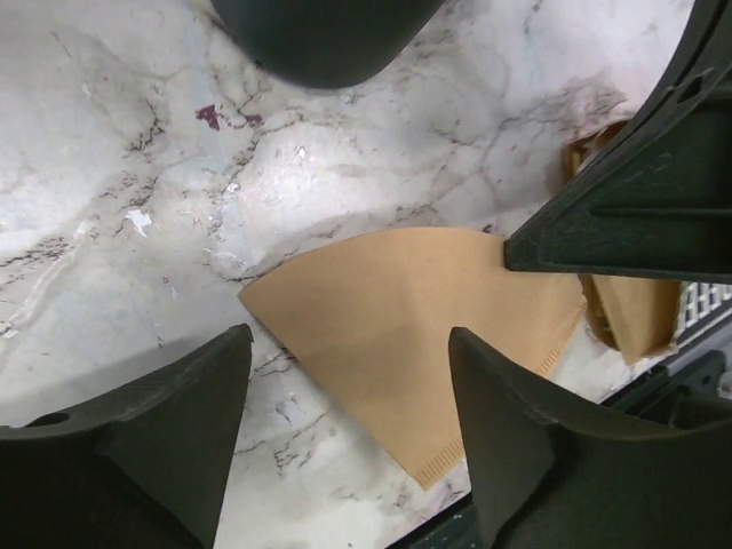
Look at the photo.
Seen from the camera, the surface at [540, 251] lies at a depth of 17.3 centimeters.
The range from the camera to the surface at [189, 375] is 9.9 centimeters.
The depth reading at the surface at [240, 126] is 17.3 centimeters.
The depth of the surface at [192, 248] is 16.6 centimeters.
